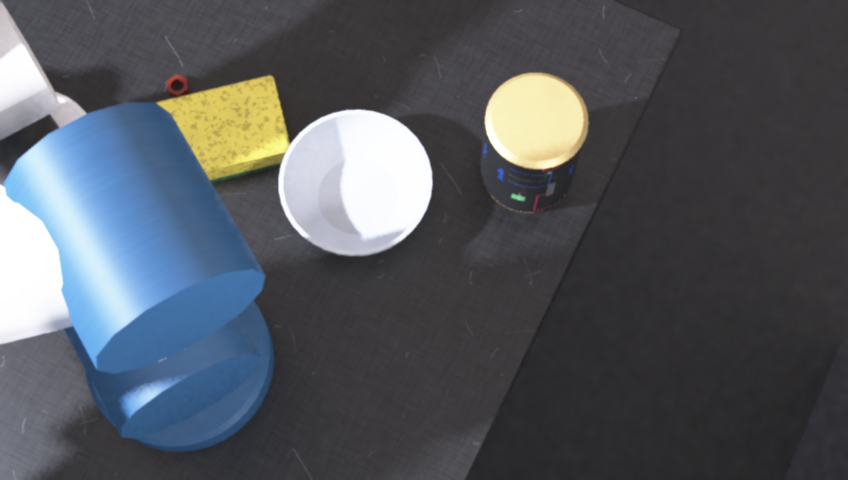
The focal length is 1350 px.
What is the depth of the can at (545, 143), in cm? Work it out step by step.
Real size ~ 7.1 cm
Endpoints: (483, 137), (581, 148)
Size in pixels = sqrt((581 - 483)**2 + (148 - 137)**2) = 99 px
Distance from the camera = focal length * real size / size in pixels = 1350 * 7.1 / 99 = 96.8 cm
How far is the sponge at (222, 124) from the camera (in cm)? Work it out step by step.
Real size ~ 7.1 cm
Endpoints: (214, 89), (236, 176)
Size in pixels = sqrt((236 - 214)**2 + (176 - 89)**2) = 90 px
Distance from the camera = focal length * real size / size in pixels = 1350 * 7.1 / 90 = 106.5 cm
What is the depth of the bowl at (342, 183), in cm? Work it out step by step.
Real size ~ 11.6 cm
Endpoints: (279, 183), (431, 183)
Size in pixels = 431 - 279 = 152 px
Distance from the camera = focal length * real size / size in pixels = 1350 * 11.6 / 152 = 103.0 cm
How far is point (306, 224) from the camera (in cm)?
104.5
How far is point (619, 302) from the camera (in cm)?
166.7
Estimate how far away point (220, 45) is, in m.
1.109
